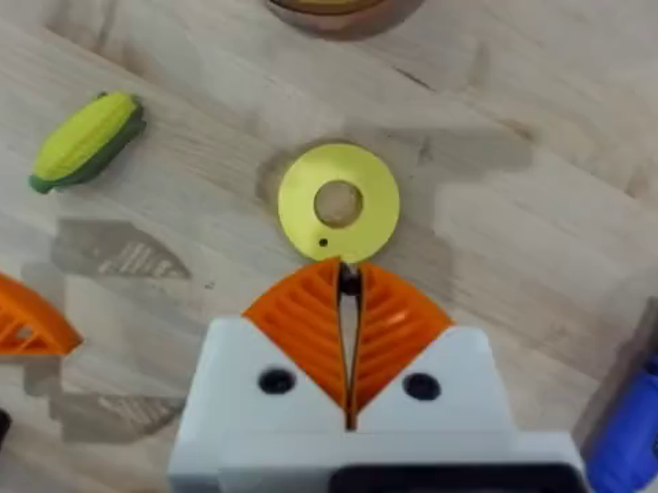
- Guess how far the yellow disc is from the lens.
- roughly 14.7 inches
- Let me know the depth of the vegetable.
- roughly 13.3 inches
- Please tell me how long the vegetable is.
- roughly 3.7 inches
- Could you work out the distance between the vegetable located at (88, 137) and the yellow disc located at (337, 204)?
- roughly 7.0 inches
